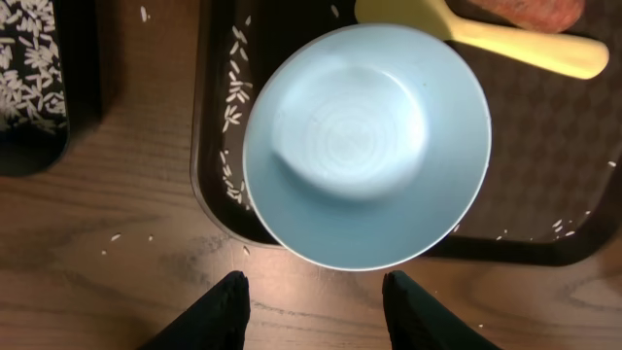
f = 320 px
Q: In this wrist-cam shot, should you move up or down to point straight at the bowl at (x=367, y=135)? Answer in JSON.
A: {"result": "up"}
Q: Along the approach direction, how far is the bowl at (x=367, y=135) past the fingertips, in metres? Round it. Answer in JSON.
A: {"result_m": 0.11}
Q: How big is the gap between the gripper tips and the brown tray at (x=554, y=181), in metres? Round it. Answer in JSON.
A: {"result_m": 0.21}
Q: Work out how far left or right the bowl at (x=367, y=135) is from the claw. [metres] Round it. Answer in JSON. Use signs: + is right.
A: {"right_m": 0.03}
